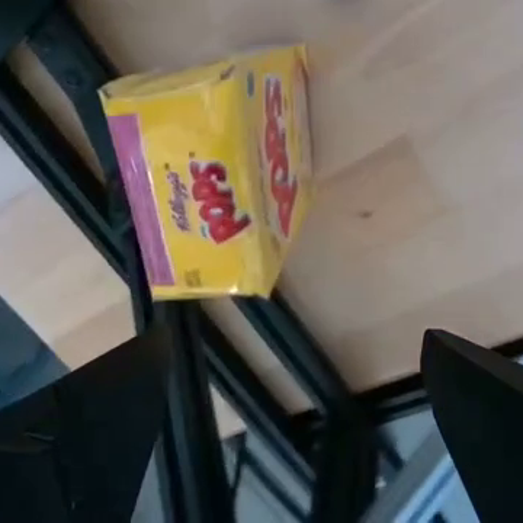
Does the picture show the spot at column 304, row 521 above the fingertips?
No.
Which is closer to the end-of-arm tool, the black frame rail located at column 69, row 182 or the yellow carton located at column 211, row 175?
The yellow carton.
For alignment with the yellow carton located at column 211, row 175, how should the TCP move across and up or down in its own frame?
2.1 cm left, 3.5 cm up.
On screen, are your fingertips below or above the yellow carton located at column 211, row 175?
Below.
